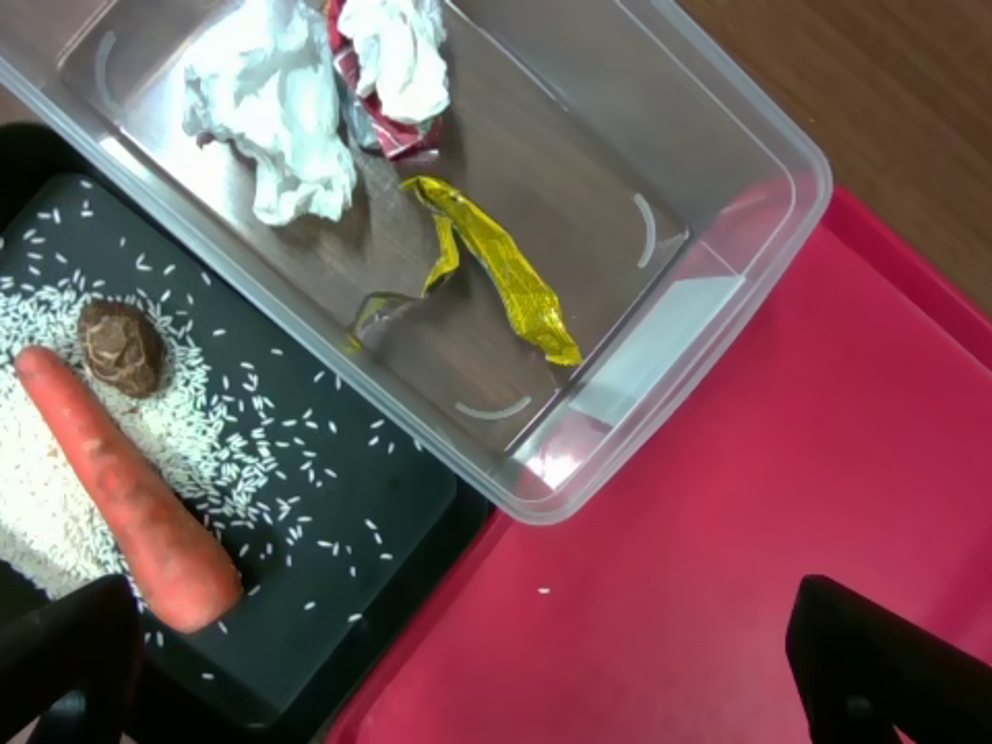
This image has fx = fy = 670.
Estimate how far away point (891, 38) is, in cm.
37.0
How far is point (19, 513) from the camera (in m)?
0.315
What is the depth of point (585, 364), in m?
0.349
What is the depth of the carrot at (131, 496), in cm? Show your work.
Physical size ≈ 14.8 cm
Edge pixels: (33, 348), (214, 620)
Apparent size = √((214 - 33)² + (620 - 348)²) = 327 px
Distance from the camera = focal length × physical size / apparent size = 670 × 14.8 / 327 = 30.3 cm
